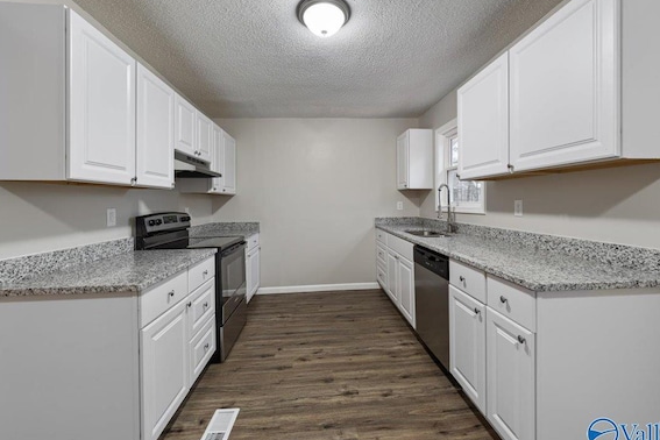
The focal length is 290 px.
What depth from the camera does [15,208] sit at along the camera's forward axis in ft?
4.67

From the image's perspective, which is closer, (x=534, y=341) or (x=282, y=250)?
(x=534, y=341)

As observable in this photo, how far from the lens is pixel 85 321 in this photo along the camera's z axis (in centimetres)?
134

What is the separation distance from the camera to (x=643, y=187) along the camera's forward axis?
4.32 feet

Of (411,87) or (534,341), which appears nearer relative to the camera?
(534,341)

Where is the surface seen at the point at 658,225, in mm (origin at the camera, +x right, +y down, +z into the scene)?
(1455, 22, 1263)

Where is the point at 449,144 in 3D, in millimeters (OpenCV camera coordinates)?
(1474, -926, 3519)

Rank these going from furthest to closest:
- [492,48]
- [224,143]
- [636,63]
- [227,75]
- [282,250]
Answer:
[282,250]
[224,143]
[227,75]
[492,48]
[636,63]

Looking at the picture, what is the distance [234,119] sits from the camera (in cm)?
411

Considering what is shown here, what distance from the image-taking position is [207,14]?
1.87 meters

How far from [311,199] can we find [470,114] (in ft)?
8.17

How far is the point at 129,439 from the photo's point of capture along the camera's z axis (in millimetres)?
1364

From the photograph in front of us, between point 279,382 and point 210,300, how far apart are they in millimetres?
788

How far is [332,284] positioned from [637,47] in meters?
3.70

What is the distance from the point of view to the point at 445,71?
2719 mm

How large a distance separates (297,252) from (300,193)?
84 centimetres

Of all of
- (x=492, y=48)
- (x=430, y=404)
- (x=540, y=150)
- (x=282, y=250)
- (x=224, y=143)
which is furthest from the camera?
(x=282, y=250)

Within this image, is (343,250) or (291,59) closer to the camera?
(291,59)

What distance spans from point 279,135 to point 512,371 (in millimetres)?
3712

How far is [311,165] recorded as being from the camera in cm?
418

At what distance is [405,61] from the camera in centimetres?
250

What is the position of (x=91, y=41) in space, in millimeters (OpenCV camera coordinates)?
(-1168, -878, 1425)

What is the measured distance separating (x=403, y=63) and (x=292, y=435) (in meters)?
2.87
